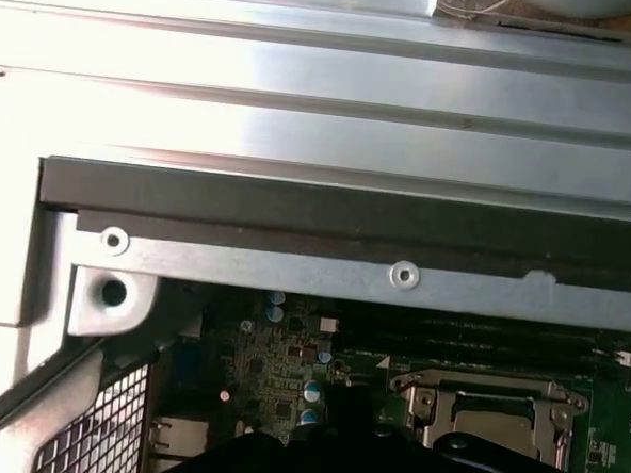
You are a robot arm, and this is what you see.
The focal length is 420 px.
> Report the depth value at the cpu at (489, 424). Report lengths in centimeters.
Roughly 20.8 centimeters.
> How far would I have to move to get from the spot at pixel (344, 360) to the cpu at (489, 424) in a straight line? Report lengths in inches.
Roughly 3.1 inches.
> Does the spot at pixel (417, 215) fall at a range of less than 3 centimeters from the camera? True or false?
False.
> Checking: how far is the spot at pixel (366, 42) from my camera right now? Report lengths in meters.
Roughly 0.251 meters.
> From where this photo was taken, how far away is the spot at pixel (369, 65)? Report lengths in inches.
Roughly 9.9 inches.
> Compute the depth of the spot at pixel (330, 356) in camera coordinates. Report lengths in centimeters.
Roughly 21.0 centimeters.
